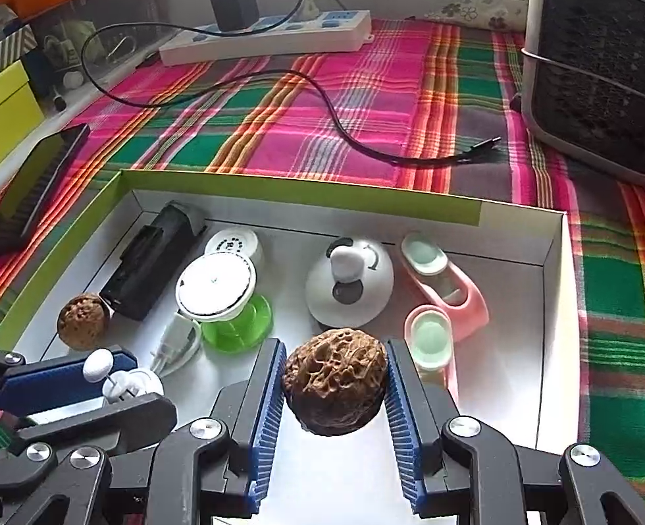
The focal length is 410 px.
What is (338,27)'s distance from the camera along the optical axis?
35.7 cm

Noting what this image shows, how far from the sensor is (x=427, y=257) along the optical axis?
158 millimetres

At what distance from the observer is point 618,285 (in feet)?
0.52

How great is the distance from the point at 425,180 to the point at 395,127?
2.52 inches

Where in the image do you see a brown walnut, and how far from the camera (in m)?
[336,379], 0.098 m

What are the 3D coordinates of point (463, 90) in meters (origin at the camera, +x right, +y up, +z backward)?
(0.112, 0.137, -0.290)

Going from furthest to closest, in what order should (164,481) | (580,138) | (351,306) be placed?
1. (580,138)
2. (351,306)
3. (164,481)

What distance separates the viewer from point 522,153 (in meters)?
0.23

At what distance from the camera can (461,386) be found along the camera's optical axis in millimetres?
144

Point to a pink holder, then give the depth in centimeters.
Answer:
[441, 298], 14.8 centimeters

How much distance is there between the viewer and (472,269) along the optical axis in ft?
0.58

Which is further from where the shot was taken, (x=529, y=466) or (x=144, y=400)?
(x=144, y=400)

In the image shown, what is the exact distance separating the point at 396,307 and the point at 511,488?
0.12 m

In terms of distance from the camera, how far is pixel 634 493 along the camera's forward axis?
5.0cm

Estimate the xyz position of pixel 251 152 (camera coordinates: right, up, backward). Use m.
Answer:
(-0.048, 0.074, -0.263)

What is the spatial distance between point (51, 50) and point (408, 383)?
0.67m

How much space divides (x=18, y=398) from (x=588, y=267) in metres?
0.25

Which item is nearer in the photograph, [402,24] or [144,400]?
[144,400]

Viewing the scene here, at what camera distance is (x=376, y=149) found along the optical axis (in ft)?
0.81
